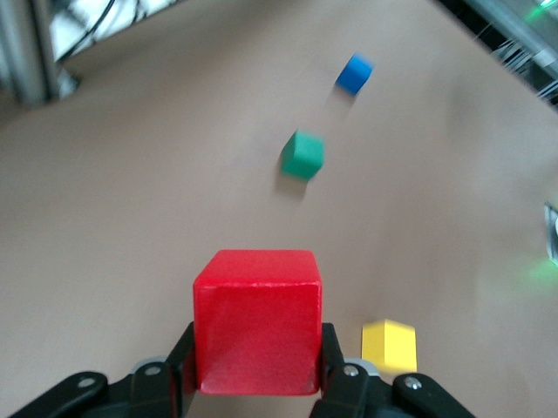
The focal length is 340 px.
Question: Which object has the greater depth, point column 499, row 386 or the red block @ column 257, row 321?
Answer: point column 499, row 386

Question: How far off is point column 253, row 228 from whoever took this picture? Answer in centimetres. Leave out the unit.
Answer: 45.8

Question: Ranking point column 411, row 241 and point column 94, row 156 by distance from the camera, which comes out farther?
Answer: point column 411, row 241

Question: For point column 368, row 144 and point column 157, row 290, which is farther from the camera?
Answer: point column 368, row 144

Question: how far between the red block @ column 257, row 321 and point column 368, row 144
Answer in centimetres. Leave out the unit.
Answer: 57.9

Question: Report the depth value at point column 434, row 14. Answer in centimetres. Leave out the unit.
Answer: 115.9

